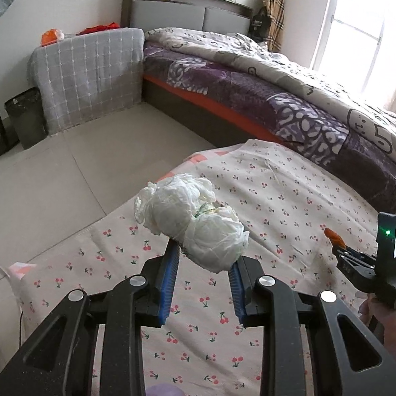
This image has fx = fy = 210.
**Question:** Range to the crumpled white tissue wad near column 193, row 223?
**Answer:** 9.6 cm

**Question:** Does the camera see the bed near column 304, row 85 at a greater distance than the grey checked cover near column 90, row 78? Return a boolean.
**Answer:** false

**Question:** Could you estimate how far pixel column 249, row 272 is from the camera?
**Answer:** 8.6 cm

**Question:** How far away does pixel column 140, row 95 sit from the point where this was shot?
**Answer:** 117.6 cm

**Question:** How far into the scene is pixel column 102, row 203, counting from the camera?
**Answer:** 68.1 cm

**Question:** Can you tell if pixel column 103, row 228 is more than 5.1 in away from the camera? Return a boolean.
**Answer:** true

